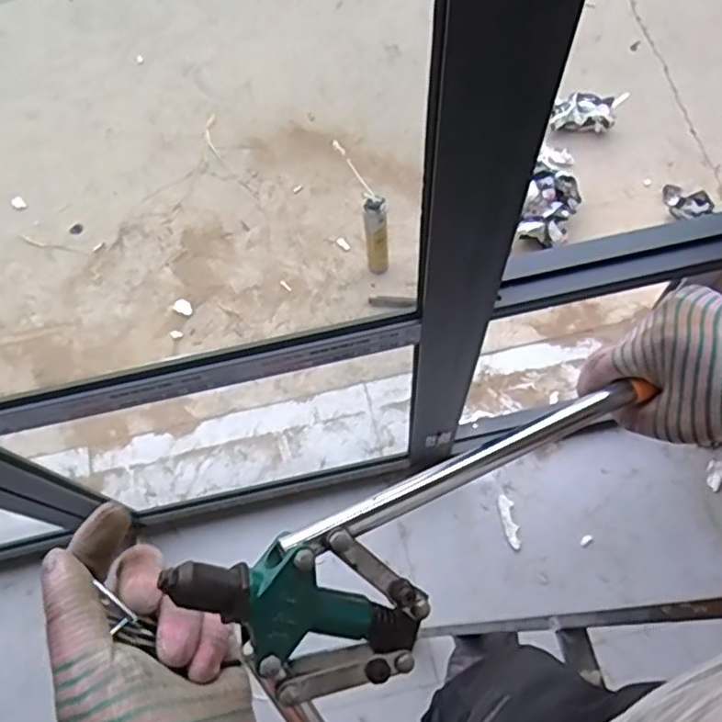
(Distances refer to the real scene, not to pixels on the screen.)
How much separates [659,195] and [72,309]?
73.85 inches

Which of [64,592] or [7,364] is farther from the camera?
[7,364]

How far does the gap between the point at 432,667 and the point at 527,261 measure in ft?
3.466

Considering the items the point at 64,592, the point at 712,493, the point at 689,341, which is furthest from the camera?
the point at 712,493

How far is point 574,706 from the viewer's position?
49.1cm

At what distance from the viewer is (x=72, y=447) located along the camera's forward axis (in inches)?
71.68

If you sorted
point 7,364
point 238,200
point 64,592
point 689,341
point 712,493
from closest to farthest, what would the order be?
1. point 64,592
2. point 689,341
3. point 712,493
4. point 7,364
5. point 238,200

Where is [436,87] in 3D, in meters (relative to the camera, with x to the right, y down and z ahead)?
(0.064, -0.232, 0.560)

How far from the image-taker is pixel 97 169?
2.244 m

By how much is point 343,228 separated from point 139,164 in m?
0.752

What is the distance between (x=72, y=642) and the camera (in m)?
0.304

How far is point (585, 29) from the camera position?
2.260 metres

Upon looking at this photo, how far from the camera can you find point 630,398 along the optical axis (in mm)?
419

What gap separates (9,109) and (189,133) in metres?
0.733

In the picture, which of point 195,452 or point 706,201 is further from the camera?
point 706,201

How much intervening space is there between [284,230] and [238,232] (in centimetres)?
14.7

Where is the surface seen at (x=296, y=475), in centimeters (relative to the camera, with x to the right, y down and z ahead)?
(-17.0, 30.1, 173.6)

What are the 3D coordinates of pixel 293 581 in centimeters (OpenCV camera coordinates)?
(-3.2, 10.5, 31.5)

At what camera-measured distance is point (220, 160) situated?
225.2 centimetres

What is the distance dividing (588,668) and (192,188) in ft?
6.078

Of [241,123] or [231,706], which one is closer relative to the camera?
[231,706]

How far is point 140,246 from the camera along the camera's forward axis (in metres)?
2.109

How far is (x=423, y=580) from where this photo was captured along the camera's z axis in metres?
1.624
